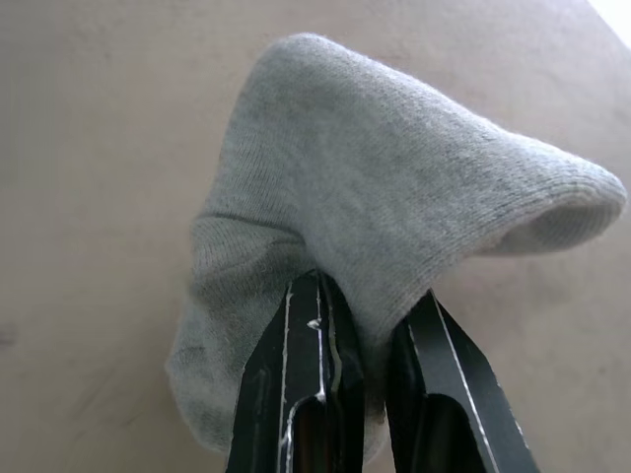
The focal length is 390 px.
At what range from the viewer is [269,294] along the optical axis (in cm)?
10.0

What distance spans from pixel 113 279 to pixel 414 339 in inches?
4.04

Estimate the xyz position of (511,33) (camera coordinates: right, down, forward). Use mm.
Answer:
(83, -86, 163)

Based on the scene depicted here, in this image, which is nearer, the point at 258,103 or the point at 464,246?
the point at 464,246

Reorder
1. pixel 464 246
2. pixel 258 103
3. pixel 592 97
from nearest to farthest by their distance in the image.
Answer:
1. pixel 464 246
2. pixel 258 103
3. pixel 592 97

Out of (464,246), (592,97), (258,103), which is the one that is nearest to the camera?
(464,246)

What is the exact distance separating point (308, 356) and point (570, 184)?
0.05 meters

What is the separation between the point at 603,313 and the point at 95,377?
0.514 ft

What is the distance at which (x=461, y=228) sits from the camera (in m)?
0.06

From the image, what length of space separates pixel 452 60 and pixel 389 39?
2.7cm

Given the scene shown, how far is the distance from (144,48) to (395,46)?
0.11 m

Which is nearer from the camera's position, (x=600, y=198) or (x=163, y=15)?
(x=600, y=198)

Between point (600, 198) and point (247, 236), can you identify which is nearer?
point (600, 198)

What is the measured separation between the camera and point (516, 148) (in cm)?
6.6

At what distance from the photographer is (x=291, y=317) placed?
0.224 feet

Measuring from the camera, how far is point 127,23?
0.552 ft

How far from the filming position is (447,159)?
0.07m

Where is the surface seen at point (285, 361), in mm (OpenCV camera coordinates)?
(-5, 20, 62)

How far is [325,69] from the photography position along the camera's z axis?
0.288ft

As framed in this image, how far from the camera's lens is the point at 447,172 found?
0.217 feet

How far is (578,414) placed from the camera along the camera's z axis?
11.1 cm

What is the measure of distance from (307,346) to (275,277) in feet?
0.13

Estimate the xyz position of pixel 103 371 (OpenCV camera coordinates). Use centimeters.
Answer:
(-6.3, 4.0, 11.4)
